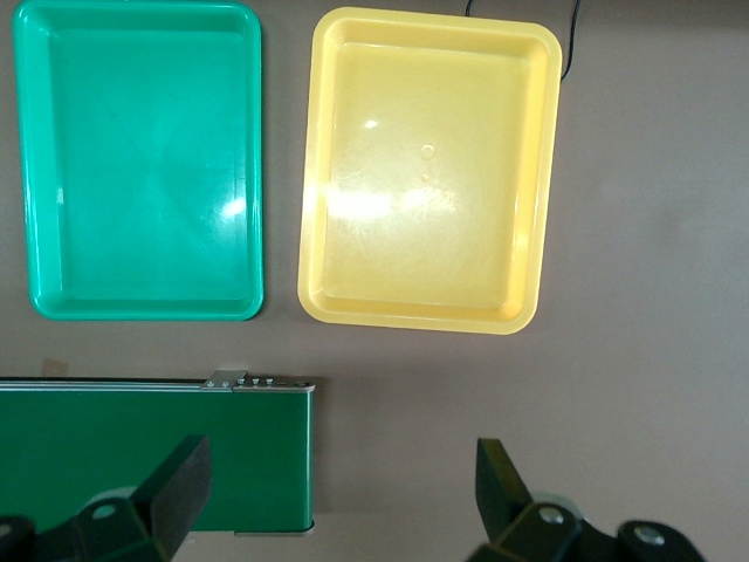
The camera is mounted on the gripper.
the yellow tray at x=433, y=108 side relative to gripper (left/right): right
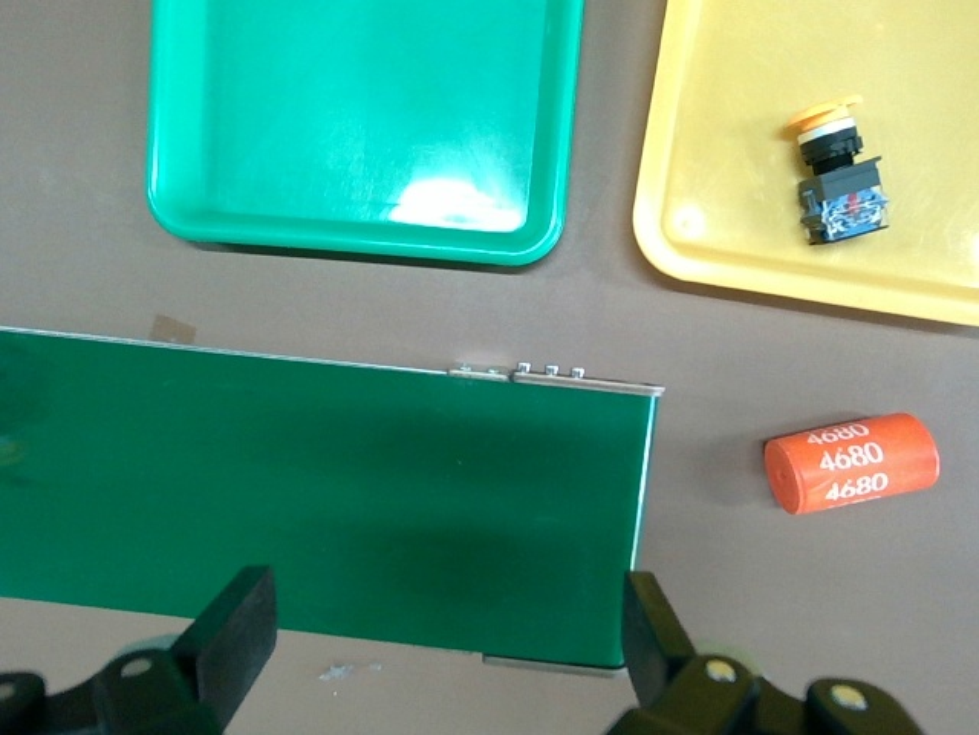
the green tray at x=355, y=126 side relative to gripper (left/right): left
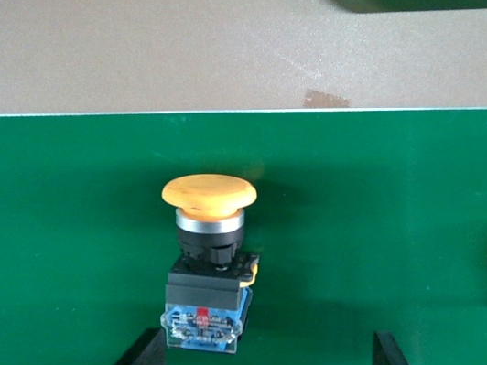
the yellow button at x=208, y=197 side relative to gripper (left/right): left
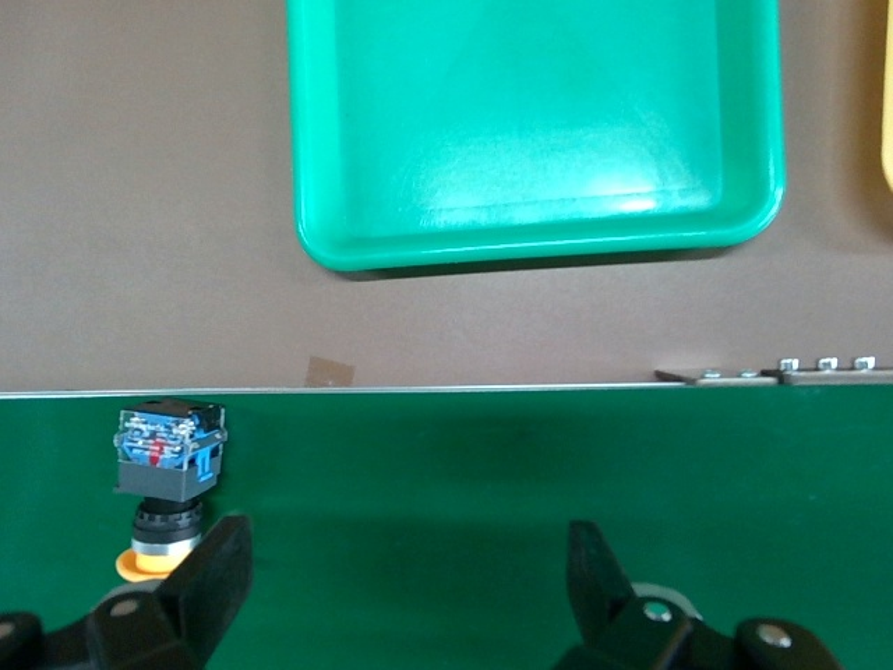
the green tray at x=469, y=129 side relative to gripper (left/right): right
